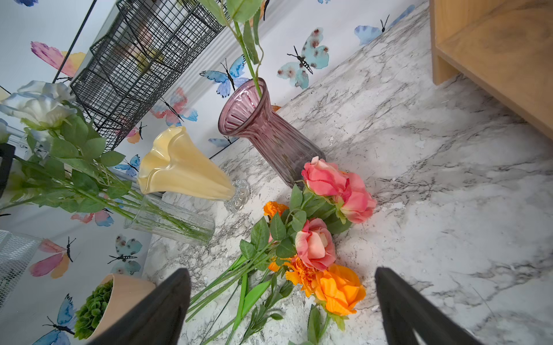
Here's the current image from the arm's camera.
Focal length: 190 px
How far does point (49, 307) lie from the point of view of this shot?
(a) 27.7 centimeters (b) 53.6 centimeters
b

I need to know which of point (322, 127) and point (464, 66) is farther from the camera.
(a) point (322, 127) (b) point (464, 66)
a

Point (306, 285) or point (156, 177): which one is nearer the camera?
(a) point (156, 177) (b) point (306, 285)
b

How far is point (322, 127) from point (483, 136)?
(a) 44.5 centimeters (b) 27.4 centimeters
b

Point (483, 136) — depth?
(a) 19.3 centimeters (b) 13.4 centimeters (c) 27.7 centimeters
c

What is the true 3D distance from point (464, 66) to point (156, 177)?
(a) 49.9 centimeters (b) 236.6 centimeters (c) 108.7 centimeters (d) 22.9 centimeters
a

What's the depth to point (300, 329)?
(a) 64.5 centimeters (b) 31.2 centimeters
b

